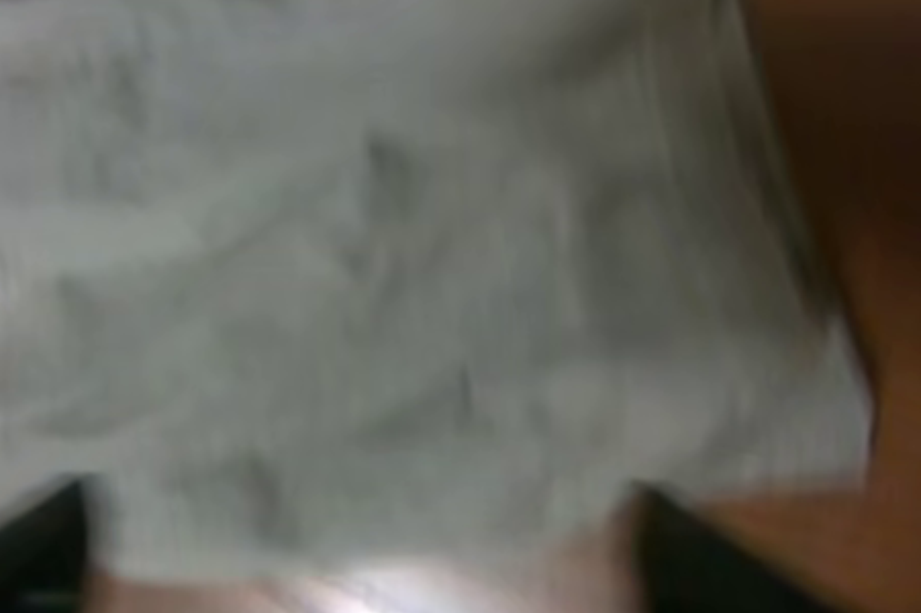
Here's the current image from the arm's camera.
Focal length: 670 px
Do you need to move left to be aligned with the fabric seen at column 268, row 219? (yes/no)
Yes

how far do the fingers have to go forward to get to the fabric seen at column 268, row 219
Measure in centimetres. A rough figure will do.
About 16 cm

